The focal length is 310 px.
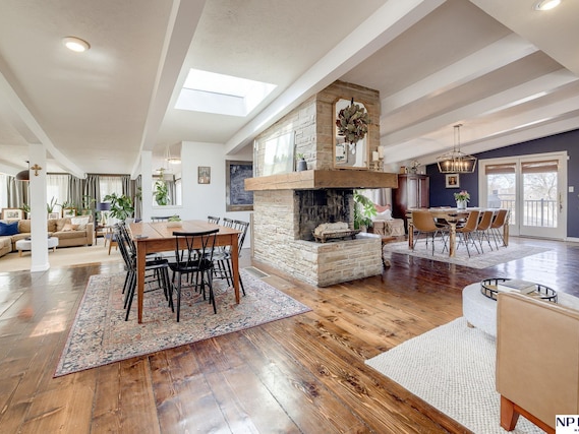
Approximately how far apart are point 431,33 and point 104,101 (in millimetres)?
3793

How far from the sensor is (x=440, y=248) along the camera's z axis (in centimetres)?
619

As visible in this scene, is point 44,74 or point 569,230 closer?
point 44,74

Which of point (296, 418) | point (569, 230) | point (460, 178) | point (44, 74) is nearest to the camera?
point (296, 418)

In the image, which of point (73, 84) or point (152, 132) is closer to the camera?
point (73, 84)

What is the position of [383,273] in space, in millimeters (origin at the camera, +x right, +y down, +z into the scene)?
(1349, 817, 4320)

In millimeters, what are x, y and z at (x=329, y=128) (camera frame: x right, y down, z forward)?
(523, -1150, 3953)

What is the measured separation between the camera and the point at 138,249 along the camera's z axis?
9.23ft

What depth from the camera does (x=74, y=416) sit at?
5.30 ft

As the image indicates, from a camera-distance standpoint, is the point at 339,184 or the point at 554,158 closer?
the point at 339,184

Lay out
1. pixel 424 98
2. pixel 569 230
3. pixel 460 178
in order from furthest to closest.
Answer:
pixel 460 178 → pixel 569 230 → pixel 424 98

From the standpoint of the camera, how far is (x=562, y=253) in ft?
17.9

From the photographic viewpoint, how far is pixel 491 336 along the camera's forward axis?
221 cm

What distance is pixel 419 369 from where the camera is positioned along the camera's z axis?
1.88m

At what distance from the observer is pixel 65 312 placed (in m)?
3.11

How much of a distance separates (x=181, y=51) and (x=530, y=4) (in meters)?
2.74

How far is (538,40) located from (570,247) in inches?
208

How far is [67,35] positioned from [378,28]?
8.07ft

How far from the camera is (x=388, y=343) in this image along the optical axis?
7.40 ft

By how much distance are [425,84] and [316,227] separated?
240 centimetres

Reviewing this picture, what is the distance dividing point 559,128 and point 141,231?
869cm

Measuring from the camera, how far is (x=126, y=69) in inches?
121

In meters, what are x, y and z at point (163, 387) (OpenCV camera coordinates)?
(-0.73, 1.00, 1.83)
